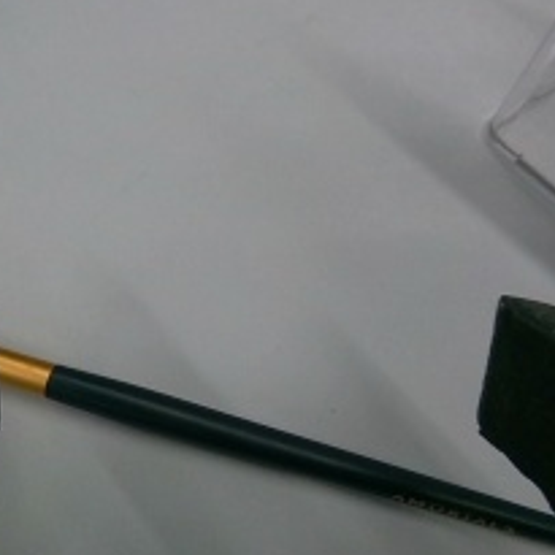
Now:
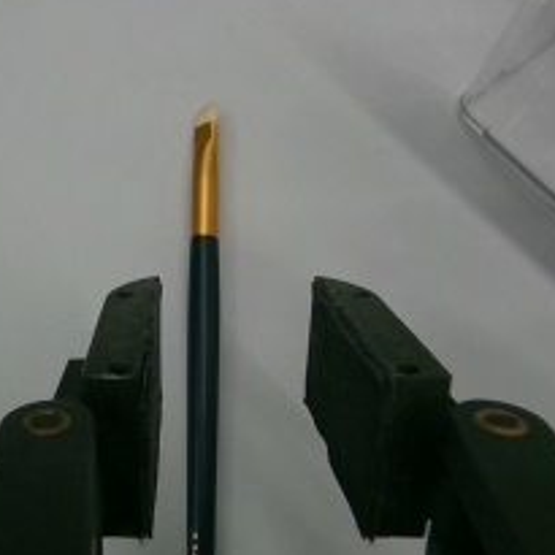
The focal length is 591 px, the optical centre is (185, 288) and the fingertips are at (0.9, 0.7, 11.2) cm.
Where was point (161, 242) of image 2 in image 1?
[150, 269]
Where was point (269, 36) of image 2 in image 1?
[280, 57]
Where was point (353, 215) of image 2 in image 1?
[371, 241]
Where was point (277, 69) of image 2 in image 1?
[289, 90]
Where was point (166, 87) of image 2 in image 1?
[166, 107]
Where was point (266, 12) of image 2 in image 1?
[277, 33]
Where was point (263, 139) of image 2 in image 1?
[272, 161]
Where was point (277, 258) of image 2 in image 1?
[284, 288]
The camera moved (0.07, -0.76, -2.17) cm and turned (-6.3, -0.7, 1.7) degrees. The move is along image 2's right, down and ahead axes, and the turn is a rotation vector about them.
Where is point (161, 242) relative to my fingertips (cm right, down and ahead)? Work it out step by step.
In image 1: (150, 269)
Lens distortion: small
With the camera's turn undone = (150, 269) rotated by (6.3, 0.7, -1.7) degrees = (155, 204)
Parallax in y = 204 − 242 = -38 px
Pixels from centre = 204 − 288 = -84 px
Depth = (focal length × move down − pixels from centre × move ahead) / parallax = (591 × (-0.76) − (-84) × (-2.17)) / (-38) = (-449.16 − 182.28) / (-38) = -631.44 / (-38) = 16.6 cm
Right of the camera = (x − centre x) × depth / focal length = (161 − 185) × 16.6 / 591 = -0.7 cm
Down from the camera = (y − centre y) × depth / focal length = (242 − 288) × 16.6 / 591 = -1.3 cm
From the fingertips = (right, down, depth) − fingertips = (-0.7, -1.3, 16.6) − (0.9, 0.7, 11.2) = (-1.6, -2.0, 5.4) cm
If I closed now, would that point be between the fingertips? no
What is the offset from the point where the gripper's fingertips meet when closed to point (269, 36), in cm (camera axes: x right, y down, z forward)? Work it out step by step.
In image 1: (280, 57)
Lens distortion: small
With the camera's turn undone = (280, 57) rotated by (6.3, 0.7, -1.7) degrees = (284, -25)
Parallax in y = -25 − 36 = -61 px
Pixels from centre = -25 − 288 = -313 px
Depth = (focal length × move down − pixels from centre × move ahead) / parallax = (591 × (-0.76) − (-313) × (-2.17)) / (-61) = (-449.16 − 679.21) / (-61) = -1128.37 / (-61) = 18.5 cm
Right of the camera = (x − centre x) × depth / focal length = (269 − 185) × 18.5 / 591 = 2.6 cm
Down from the camera = (y − centre y) × depth / focal length = (36 − 288) × 18.5 / 591 = -7.9 cm
From the fingertips = (right, down, depth) − fingertips = (2.6, -7.9, 18.5) − (0.9, 0.7, 11.2) = (1.7, -8.6, 7.3) cm
If I closed now, would that point be between the fingertips? no
